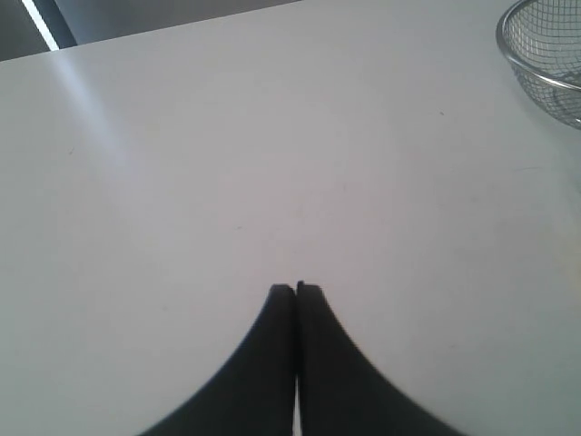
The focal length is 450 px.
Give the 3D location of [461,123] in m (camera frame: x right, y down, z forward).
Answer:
(0.146, -0.063, 0.382)

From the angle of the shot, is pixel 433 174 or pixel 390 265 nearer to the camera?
pixel 390 265

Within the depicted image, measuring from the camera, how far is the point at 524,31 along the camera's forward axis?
1.266 ft

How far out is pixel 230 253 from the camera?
12.51 inches

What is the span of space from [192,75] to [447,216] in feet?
1.23

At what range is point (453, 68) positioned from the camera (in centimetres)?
45.1

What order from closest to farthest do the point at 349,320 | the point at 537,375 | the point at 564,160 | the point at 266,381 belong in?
the point at 266,381 → the point at 537,375 → the point at 349,320 → the point at 564,160

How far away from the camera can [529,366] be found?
225 millimetres

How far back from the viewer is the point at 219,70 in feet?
1.83

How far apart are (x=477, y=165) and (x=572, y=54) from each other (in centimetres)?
16.2

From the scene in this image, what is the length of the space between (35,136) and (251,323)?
381 mm

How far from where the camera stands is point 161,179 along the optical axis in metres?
0.40

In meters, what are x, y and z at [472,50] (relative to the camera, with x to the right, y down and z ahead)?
(0.191, -0.153, 0.469)

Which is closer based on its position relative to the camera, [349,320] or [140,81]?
[349,320]

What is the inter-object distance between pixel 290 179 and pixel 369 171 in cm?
6.4

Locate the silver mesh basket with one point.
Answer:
[536,76]

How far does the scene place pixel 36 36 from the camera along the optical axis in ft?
2.98

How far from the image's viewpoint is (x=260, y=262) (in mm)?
306
